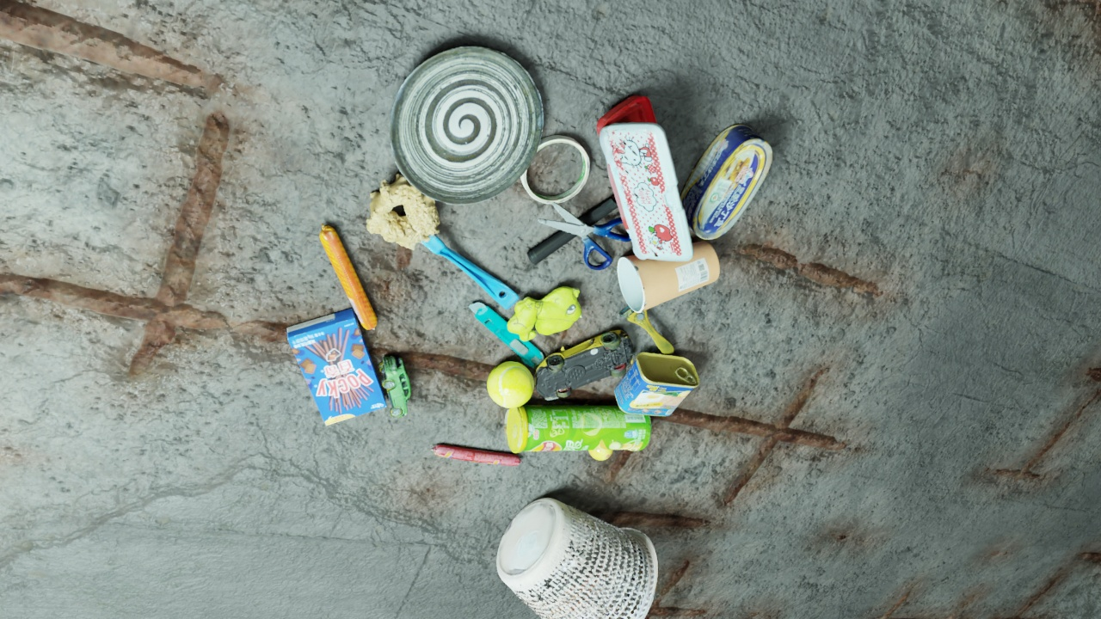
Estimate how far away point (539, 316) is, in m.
1.052
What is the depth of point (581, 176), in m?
0.951
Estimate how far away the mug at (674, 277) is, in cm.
106.6
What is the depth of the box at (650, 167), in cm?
95.3
